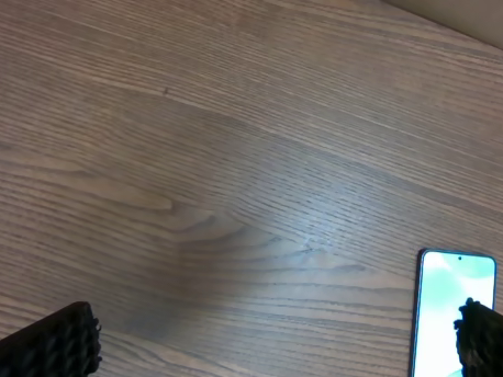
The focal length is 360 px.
- Is the phone sitting left or right of the fingertips?
- right
- Please tell me the depth of the phone as seen from the camera.
- 0.334 m
